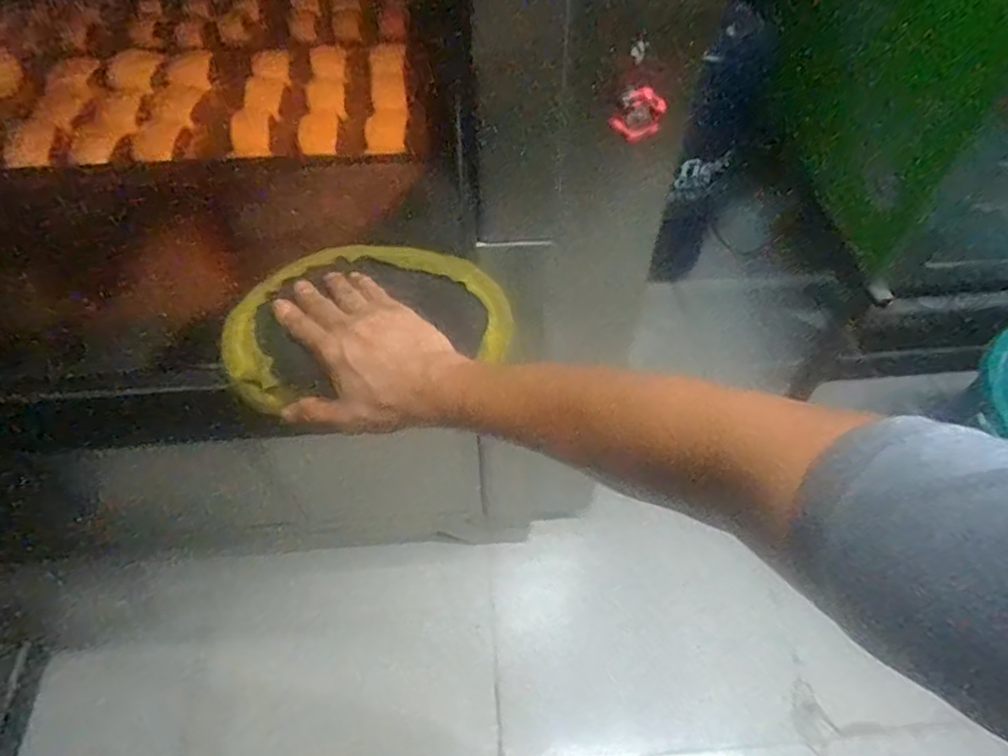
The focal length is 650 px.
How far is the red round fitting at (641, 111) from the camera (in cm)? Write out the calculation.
Opposite edges: (653, 88), (624, 140)
Actual size ≈ 5.4 cm
Apparent size = √((653 − 624)² + (140 − 88)²) = 60 px
Depth = focal length × actual size / apparent size = 650 × 5.4 / 60 = 58.5 cm
